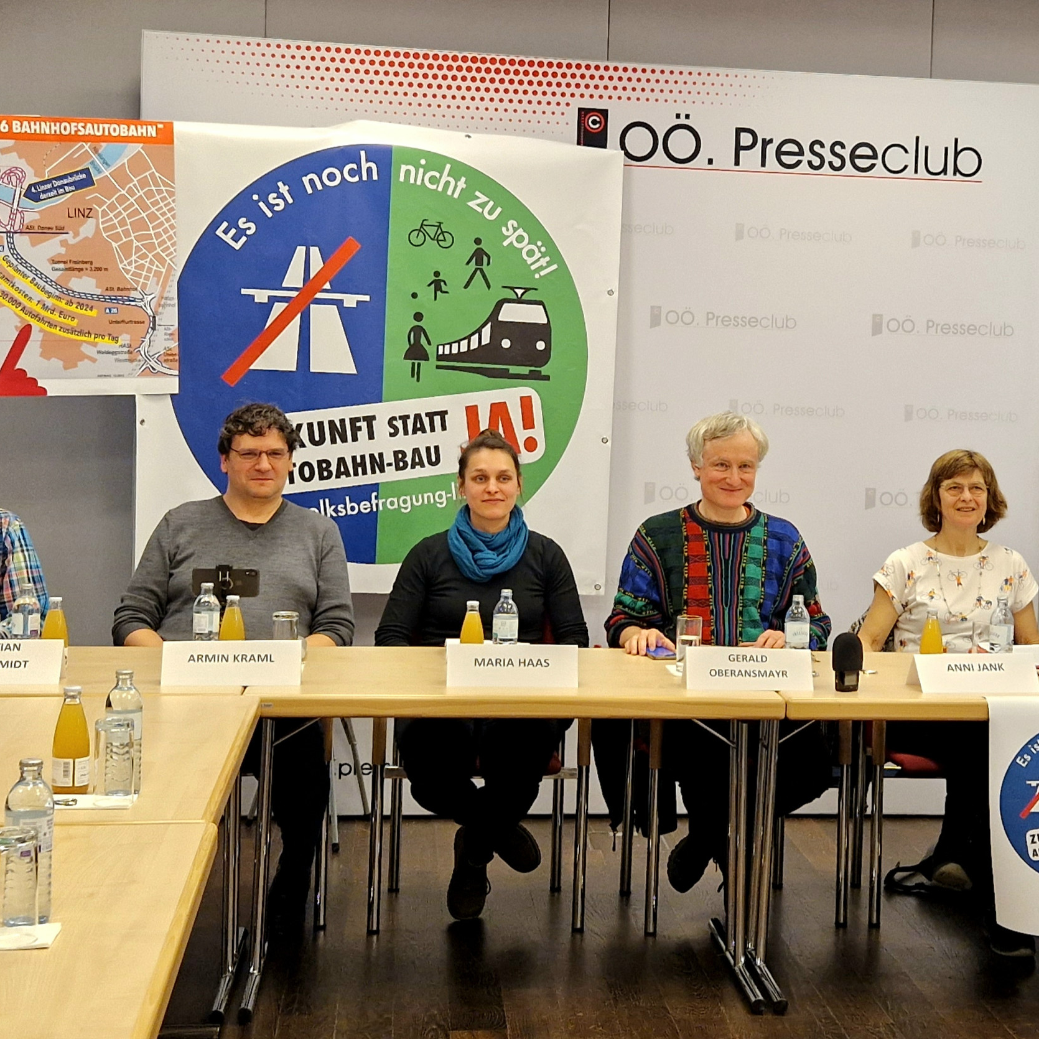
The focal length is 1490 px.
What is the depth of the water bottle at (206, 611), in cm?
322.3
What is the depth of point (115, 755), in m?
2.047
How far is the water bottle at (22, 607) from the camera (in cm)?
306.2
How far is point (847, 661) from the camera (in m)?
3.123
